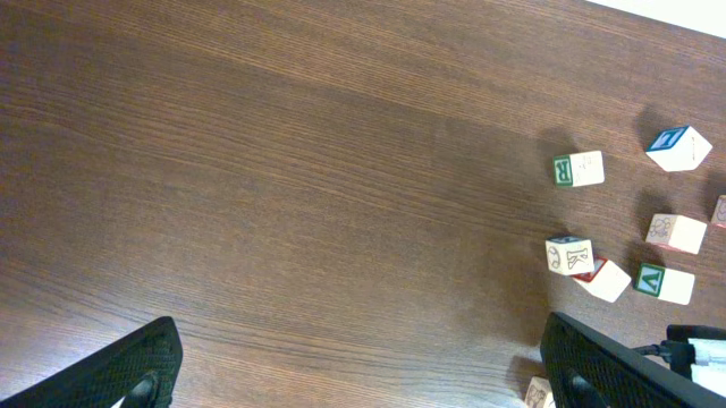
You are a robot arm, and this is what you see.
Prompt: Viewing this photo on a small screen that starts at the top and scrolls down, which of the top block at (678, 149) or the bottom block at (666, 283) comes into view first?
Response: the top block

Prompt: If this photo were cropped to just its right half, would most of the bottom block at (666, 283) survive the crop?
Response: yes

